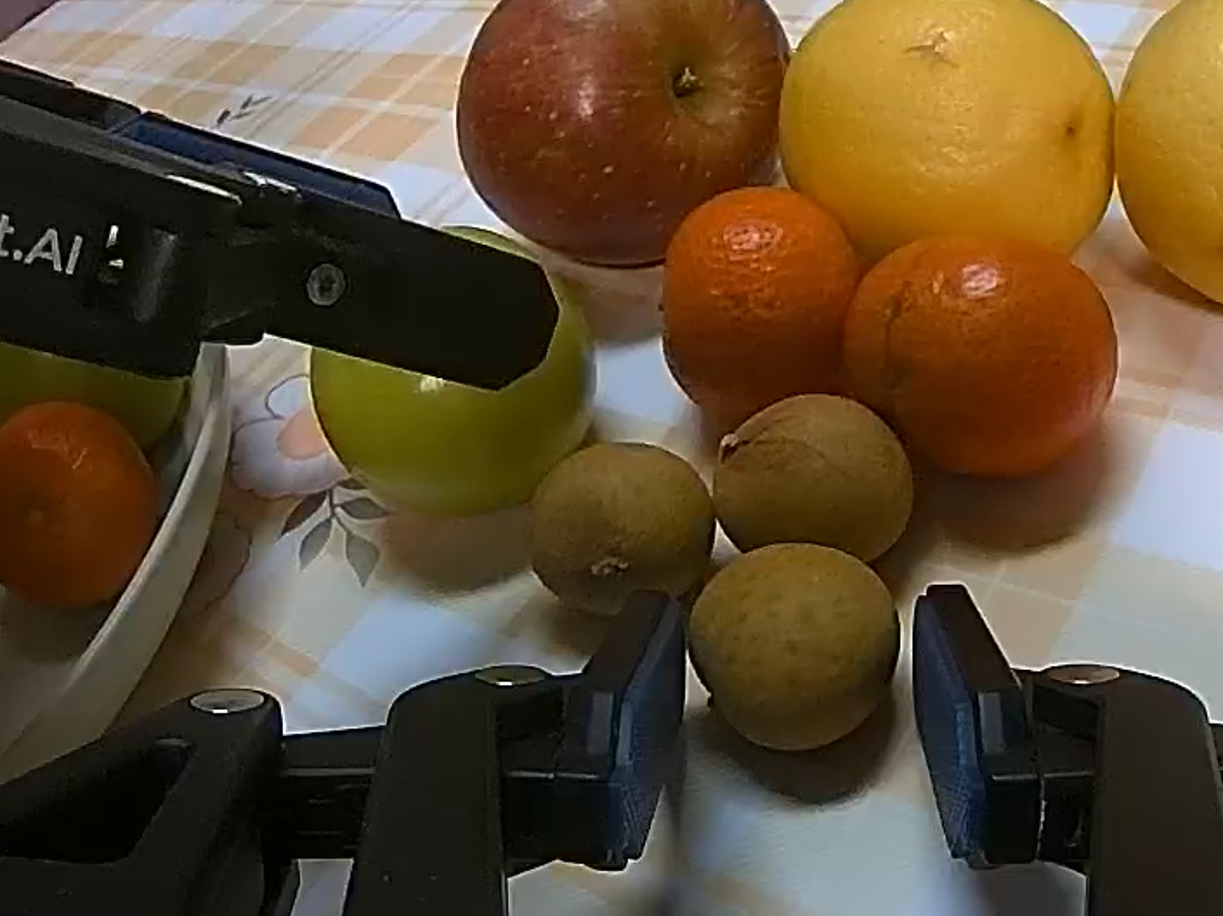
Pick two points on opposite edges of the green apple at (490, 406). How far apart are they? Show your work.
True size ≈ 4.3 cm
Opposite edges: (335, 449), (589, 380)
Apparent size = √((589 − 335)² + (449 − 380)²) = 263 px
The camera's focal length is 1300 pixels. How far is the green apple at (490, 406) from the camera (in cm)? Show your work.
Distance from the camera = focal length × true size / apparent size = 1300 × 4.3 / 263 = 21.3 cm
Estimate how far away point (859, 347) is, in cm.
18.8
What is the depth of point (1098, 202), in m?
0.207
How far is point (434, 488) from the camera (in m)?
0.198
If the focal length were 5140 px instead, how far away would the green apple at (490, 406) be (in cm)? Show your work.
Distance from the camera = focal length × true size / apparent size = 5140 × 4.3 / 263 = 84.0 cm
